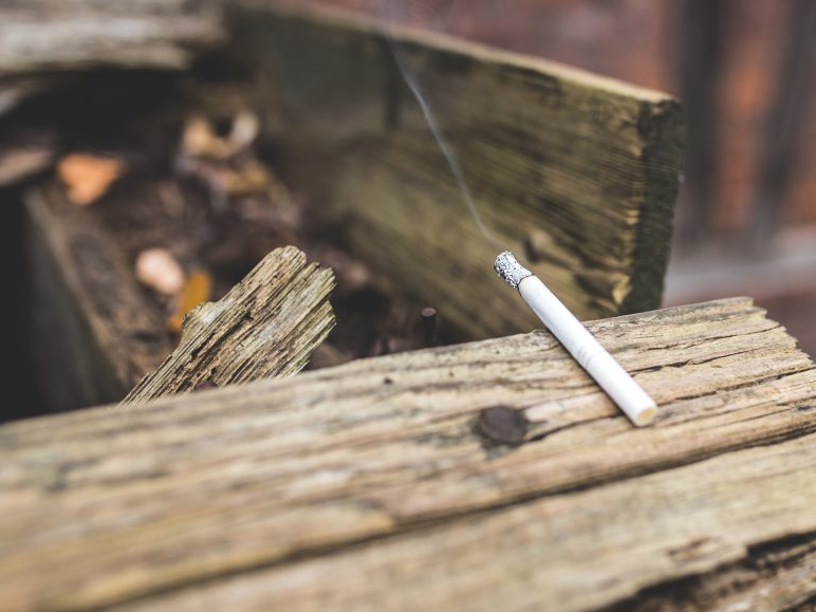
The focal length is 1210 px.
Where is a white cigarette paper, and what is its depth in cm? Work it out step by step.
Pixel: (578, 341)
Opposite edges: (498, 255), (651, 420)
Size in the image = sqrt((651 - 498)^2 + (420 - 255)^2) = 225 px
Real size: about 6.4 cm
Distance from the camera = focal length * real size / size in the image = 1210 * 6.4 / 225 = 34.4 cm
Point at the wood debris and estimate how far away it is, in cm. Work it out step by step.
Pixel: (249, 329)
Opposite edges: (122, 403), (334, 277)
Size in the image = sqrt((334 - 122)^2 + (403 - 277)^2) = 247 px
Real size: about 7.6 cm
Distance from the camera = focal length * real size / size in the image = 1210 * 7.6 / 247 = 37.2 cm
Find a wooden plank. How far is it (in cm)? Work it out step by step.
Pixel: (506, 151)
Opposite edges: (230, 24), (665, 248)
Size in the image = sqrt((665 - 230)^2 + (248 - 24)^2) = 489 px
Real size: about 19.8 cm
Distance from the camera = focal length * real size / size in the image = 1210 * 19.8 / 489 = 49.0 cm
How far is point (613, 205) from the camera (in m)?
0.417
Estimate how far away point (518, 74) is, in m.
0.451
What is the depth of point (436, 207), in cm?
51.8
